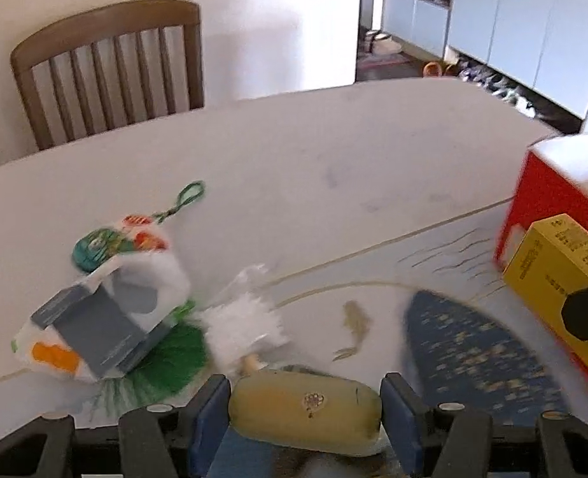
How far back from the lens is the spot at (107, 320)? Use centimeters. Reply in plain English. In this image, the depth of the spot at (107, 320) is roughly 26.5 centimeters.
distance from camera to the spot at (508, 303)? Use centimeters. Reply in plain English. Looking through the camera, the spot at (508, 303) is about 33.5 centimeters away.
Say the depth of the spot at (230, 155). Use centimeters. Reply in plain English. In camera coordinates, the spot at (230, 155) has a depth of 48.2 centimeters.
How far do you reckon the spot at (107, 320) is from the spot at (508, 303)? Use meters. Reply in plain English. Going straight from the spot at (107, 320) to the spot at (508, 303) covers 0.284 meters.
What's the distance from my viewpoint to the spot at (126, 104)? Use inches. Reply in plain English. The spot at (126, 104) has a depth from the camera of 43.4 inches.
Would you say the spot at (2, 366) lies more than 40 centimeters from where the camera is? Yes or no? No.
